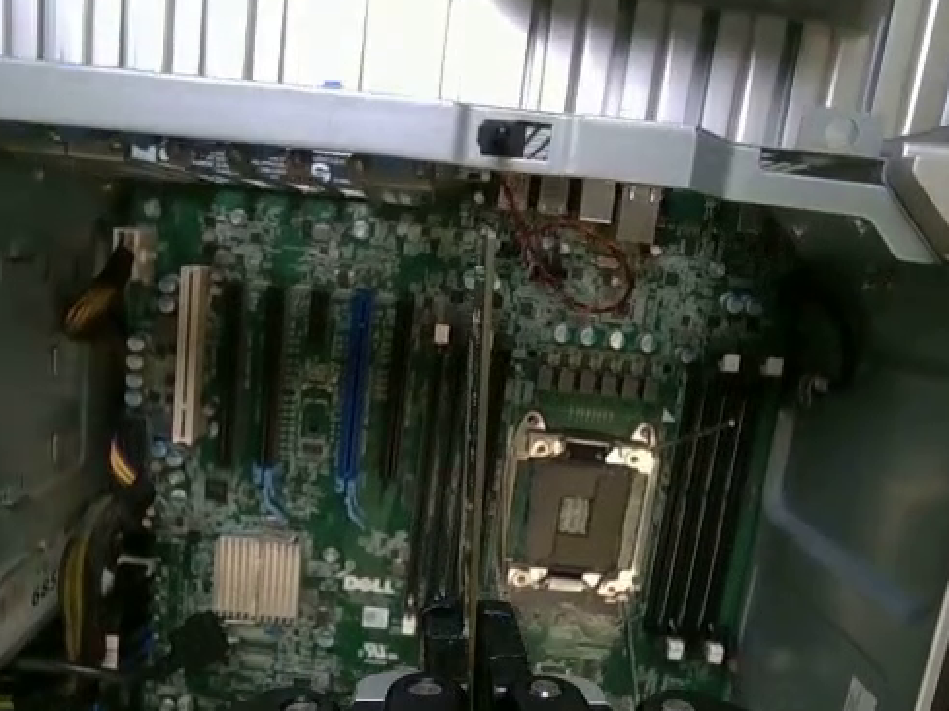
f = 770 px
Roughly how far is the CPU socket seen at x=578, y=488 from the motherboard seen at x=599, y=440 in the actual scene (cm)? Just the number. 2.8
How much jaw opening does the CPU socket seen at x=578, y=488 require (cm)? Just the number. 7.3
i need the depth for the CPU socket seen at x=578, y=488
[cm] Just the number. 38.2
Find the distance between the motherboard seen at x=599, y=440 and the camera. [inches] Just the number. 14.7
